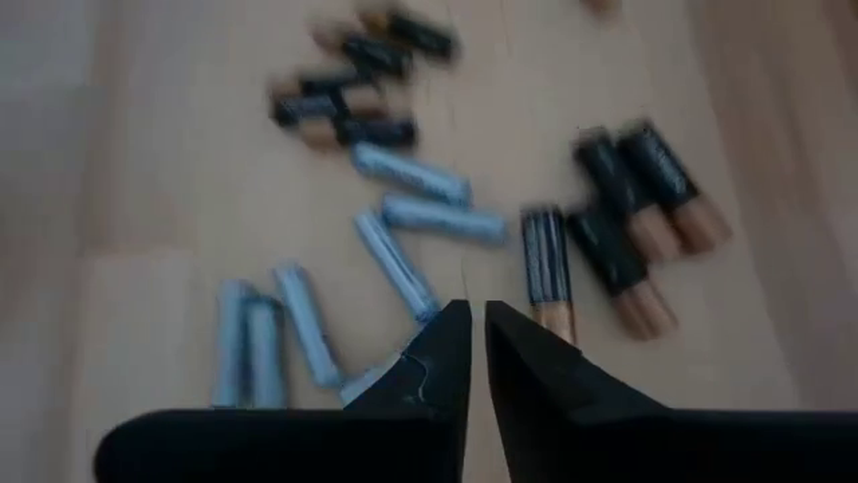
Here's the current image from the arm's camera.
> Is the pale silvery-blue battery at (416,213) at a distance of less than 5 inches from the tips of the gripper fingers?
yep
